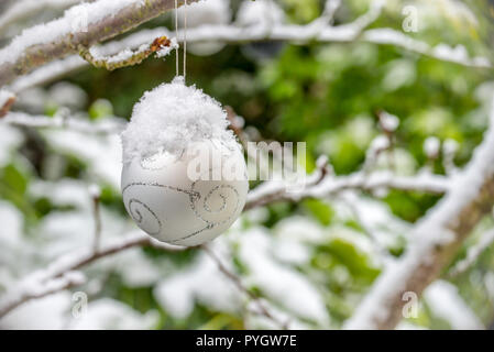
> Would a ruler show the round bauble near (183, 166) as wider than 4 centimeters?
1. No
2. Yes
2
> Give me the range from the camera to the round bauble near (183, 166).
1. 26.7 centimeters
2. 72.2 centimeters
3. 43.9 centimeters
3
